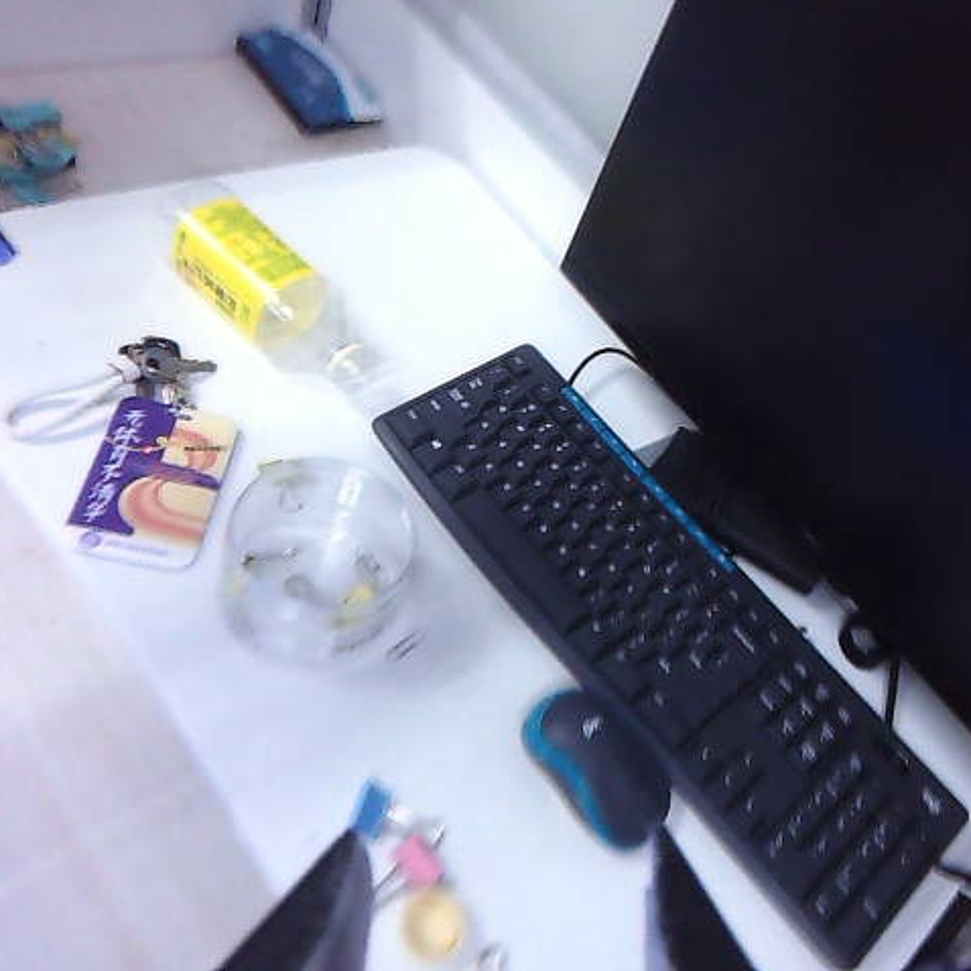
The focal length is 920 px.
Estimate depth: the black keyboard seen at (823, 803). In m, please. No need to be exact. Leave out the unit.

0.55

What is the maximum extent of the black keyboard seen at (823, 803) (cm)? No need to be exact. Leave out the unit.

43

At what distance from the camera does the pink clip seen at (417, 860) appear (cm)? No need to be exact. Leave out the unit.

47

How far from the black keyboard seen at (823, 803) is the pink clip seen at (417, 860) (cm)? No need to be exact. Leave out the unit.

24

